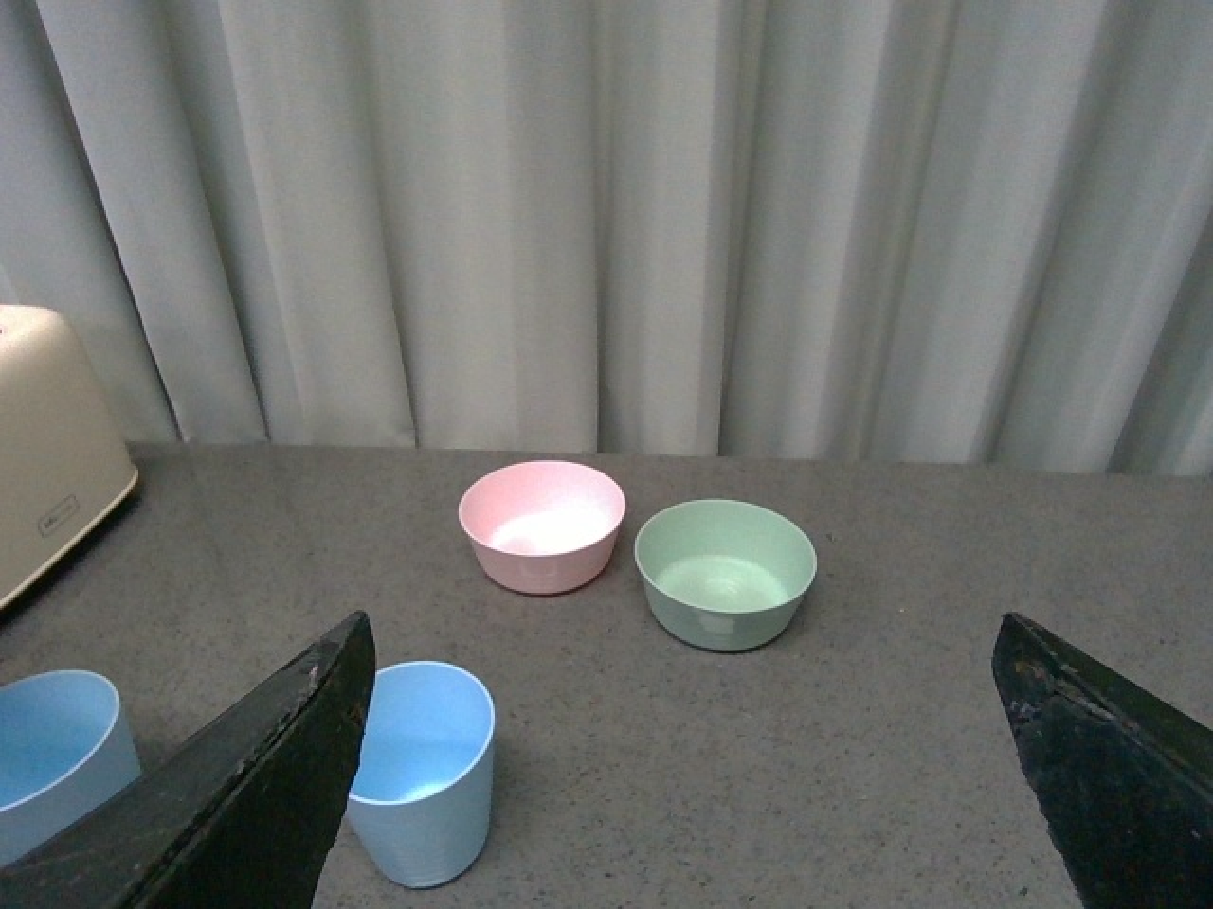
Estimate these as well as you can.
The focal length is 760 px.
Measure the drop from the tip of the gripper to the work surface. 27.8 cm
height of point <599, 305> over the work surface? 13.4 cm
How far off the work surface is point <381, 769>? 3.1 cm
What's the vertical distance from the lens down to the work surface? 34.8 cm
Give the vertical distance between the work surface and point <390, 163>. 25.1 cm
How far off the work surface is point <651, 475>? 0.0 cm
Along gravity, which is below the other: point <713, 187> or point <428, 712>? point <428, 712>
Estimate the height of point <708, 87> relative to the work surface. 30.7 cm
